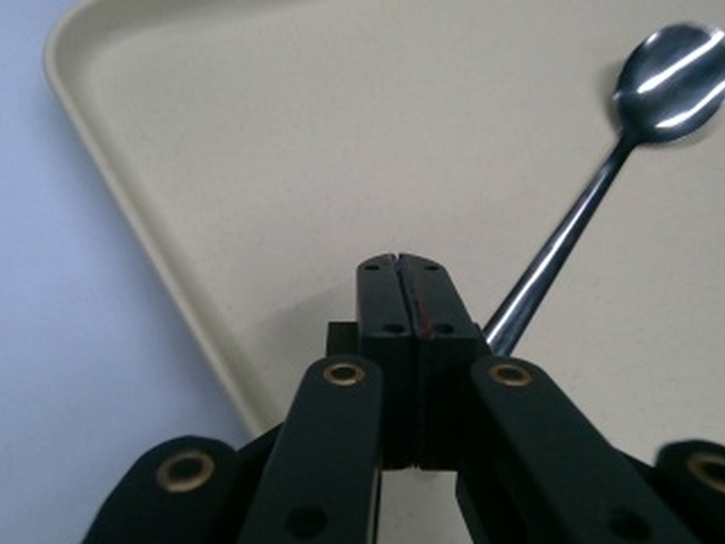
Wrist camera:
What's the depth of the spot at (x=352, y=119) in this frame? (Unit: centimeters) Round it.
16cm.
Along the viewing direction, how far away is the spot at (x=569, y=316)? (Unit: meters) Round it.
0.14m.
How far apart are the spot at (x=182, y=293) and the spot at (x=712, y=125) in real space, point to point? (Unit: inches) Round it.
8in.
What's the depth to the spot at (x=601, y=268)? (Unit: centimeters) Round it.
15cm.
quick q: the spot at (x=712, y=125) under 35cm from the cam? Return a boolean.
True
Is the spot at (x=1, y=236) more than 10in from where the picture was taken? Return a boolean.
False
